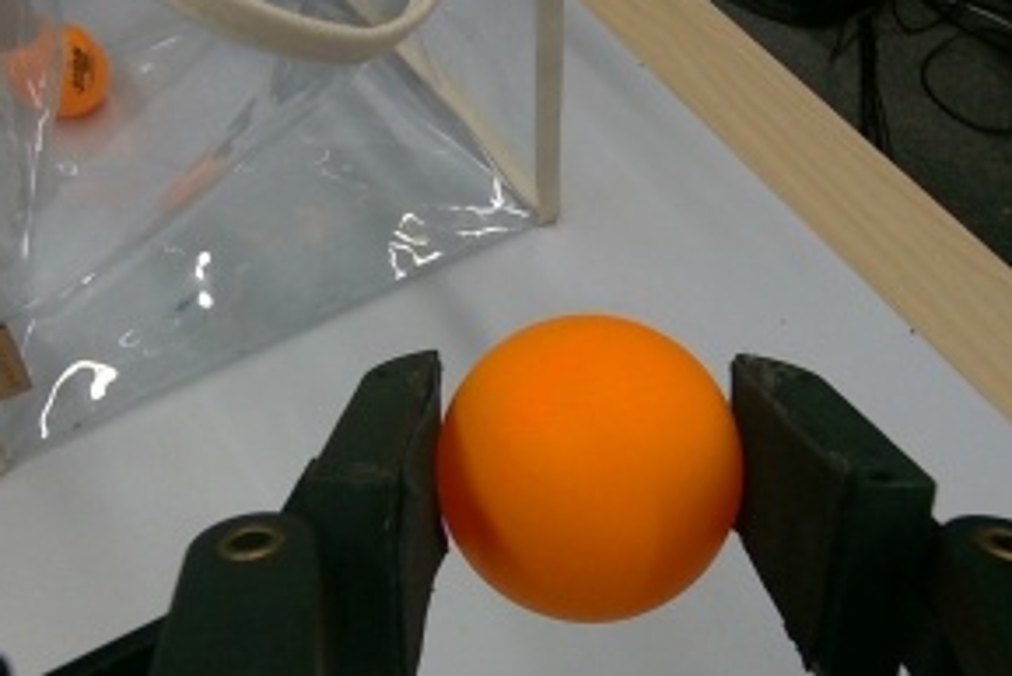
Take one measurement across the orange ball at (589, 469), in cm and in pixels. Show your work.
Physical size ≈ 3.5 cm
Endpoints: (439, 469), (744, 469)
Apparent size = 744 − 439 = 305 px
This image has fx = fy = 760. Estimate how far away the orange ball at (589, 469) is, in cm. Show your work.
Depth = focal length × physical size / apparent size = 760 × 3.5 / 305 = 8.7 cm
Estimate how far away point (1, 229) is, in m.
0.297
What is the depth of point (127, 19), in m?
0.387
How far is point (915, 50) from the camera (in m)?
1.487
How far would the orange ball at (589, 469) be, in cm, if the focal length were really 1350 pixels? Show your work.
Depth = focal length × physical size / apparent size = 1350 × 3.5 / 305 = 15.5 cm
